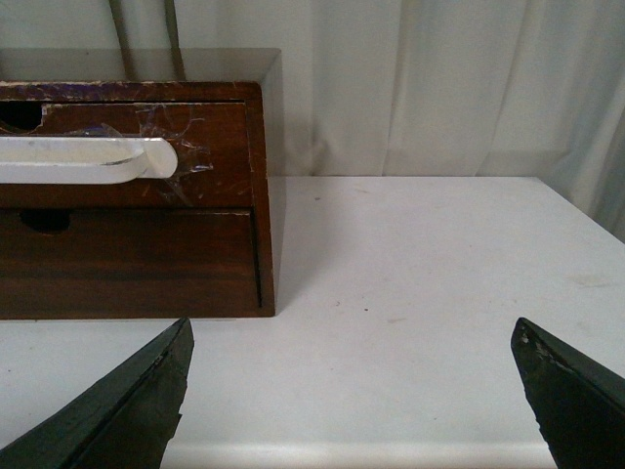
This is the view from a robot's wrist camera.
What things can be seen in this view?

Wooden drawer unit, white handle, white tabletop, pale curtain, gripper fingers

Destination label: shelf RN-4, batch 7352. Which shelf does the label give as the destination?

Shelf RN-4

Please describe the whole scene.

A dark brown wooden unit with two stacked drawers sits on the left of a white tabletop, and a white handle is fixed across the upper drawer with clear tape around it. A pale curtain hangs behind the table. Two dark gripper fingers reach in from the lower corners, and the rest of the tabletop is clear apart from a few small marks.

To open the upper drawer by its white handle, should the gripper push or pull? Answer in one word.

Pull

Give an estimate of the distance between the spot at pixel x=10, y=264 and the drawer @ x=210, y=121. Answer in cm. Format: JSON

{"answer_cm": 21.9}

